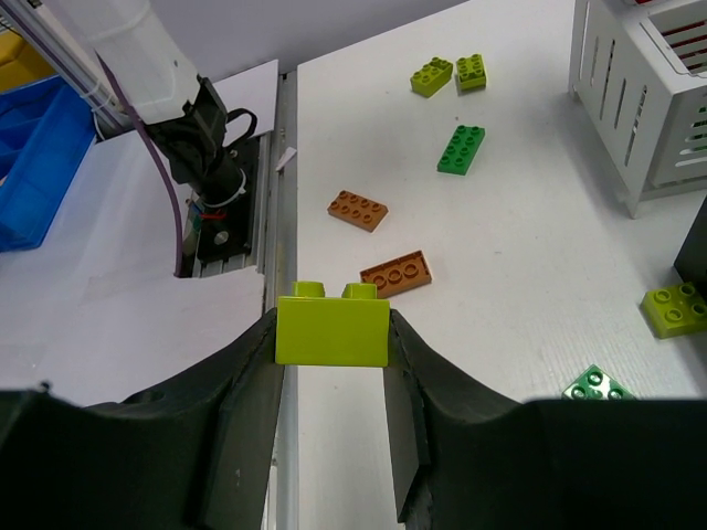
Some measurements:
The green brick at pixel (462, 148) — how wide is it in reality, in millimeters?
32 millimeters
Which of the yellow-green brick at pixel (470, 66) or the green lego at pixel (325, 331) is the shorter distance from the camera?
the green lego
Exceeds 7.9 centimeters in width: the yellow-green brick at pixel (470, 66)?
no
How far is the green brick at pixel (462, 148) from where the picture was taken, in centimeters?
46.8 centimeters
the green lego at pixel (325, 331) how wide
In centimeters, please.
1.9 centimeters
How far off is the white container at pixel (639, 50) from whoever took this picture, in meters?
0.305 meters
